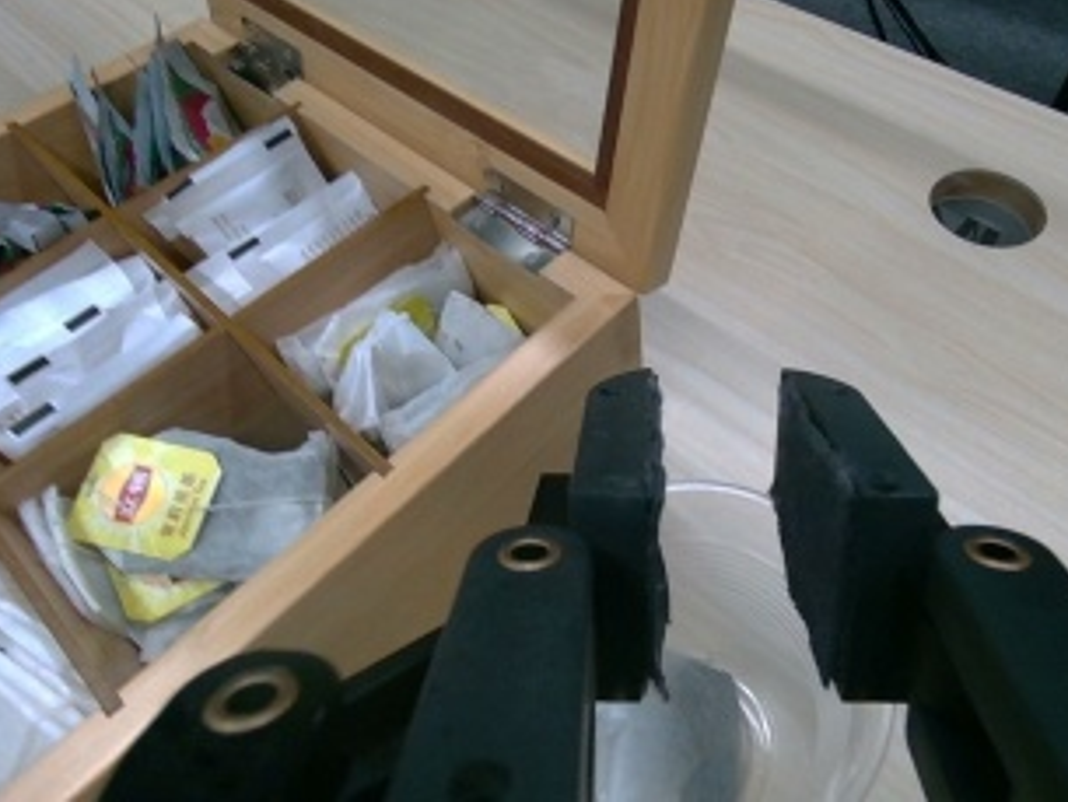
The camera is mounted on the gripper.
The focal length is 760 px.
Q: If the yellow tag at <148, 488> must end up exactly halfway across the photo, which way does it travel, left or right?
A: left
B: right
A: B
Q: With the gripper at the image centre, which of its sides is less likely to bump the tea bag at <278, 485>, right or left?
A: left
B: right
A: B
